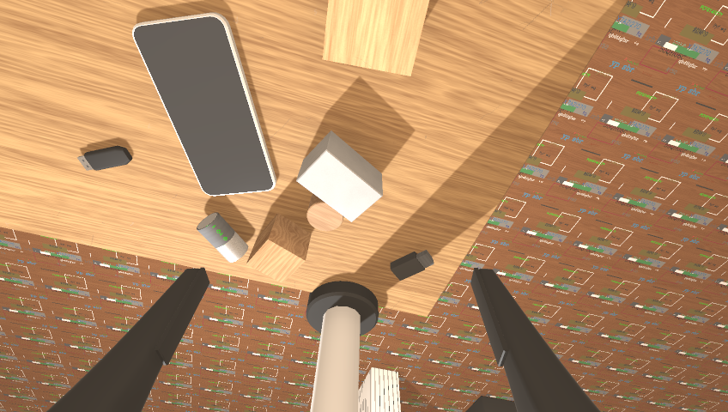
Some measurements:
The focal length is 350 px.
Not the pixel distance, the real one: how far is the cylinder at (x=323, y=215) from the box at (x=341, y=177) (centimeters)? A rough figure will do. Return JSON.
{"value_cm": 6}
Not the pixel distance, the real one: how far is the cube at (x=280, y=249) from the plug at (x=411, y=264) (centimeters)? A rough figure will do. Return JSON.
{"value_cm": 14}
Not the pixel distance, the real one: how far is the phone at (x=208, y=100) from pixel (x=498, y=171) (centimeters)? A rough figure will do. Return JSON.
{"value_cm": 27}
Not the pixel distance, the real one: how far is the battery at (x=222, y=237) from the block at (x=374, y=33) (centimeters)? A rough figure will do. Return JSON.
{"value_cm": 25}
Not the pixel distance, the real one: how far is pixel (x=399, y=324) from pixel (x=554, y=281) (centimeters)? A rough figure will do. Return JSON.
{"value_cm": 68}
